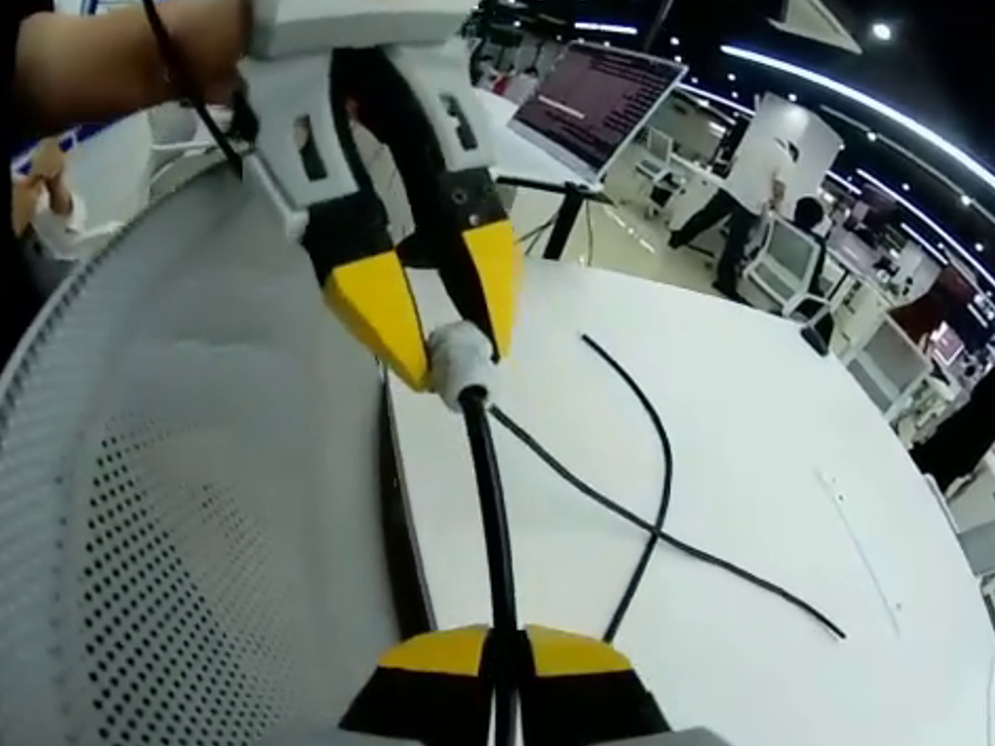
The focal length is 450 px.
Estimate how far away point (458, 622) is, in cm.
26.9
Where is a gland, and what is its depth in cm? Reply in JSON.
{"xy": [458, 361], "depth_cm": 13.0}
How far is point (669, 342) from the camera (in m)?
0.625
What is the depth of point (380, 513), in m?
0.312
